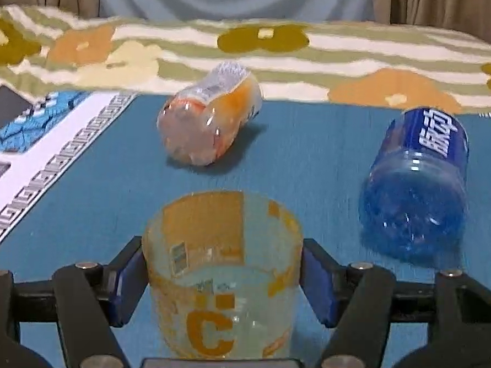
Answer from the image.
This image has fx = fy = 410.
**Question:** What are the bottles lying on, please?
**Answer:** A flat blue surface

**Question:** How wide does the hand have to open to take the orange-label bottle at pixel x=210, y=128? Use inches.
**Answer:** Around 2.2 inches across.

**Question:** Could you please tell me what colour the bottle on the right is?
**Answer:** The bottle on the right is blue.

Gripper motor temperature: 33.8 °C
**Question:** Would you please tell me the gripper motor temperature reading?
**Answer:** 33.8 °C

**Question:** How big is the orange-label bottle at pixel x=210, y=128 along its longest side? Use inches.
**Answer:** Roughly 4.0 inches.

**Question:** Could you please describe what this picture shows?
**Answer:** A black gripper is at a clear container with orange markings, with two bottles lying on a blue surface beyond it and a patterned fabric in the background.

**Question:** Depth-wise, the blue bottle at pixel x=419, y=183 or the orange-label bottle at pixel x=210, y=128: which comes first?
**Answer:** The blue bottle sits closer.

